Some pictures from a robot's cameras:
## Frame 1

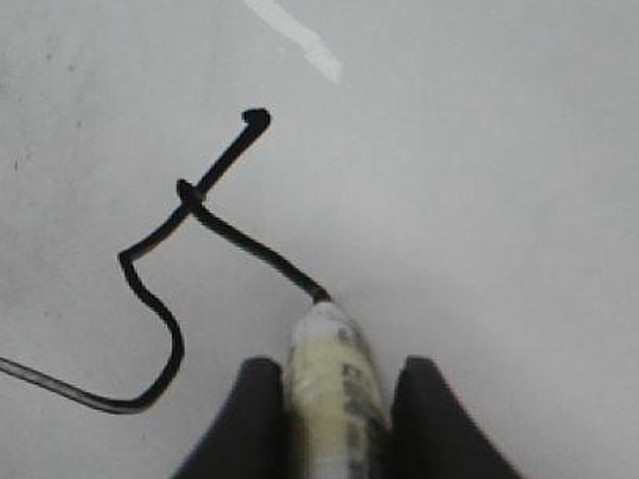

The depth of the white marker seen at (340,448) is 10.0 centimeters.
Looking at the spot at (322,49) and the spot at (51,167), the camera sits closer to the spot at (322,49).
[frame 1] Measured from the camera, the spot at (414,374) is 10.9 centimeters away.
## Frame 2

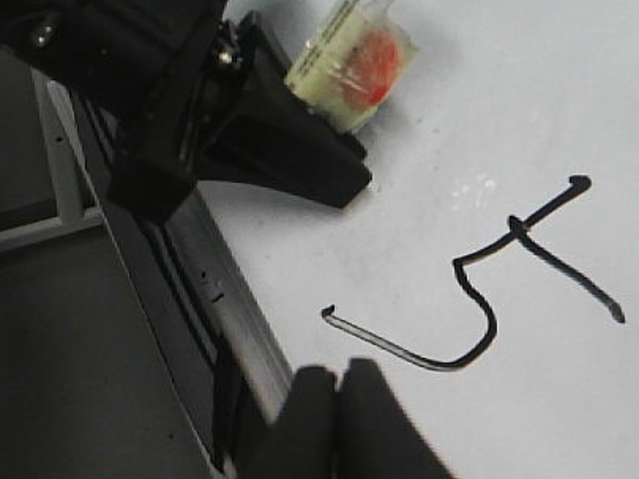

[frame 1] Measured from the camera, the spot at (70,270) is 21.8 centimeters away.
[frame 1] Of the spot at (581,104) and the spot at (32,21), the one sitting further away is the spot at (32,21).
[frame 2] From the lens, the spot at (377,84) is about 28.0 centimeters away.
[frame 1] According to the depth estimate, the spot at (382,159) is 17.4 centimeters from the camera.
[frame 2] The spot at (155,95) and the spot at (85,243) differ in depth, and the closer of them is the spot at (155,95).
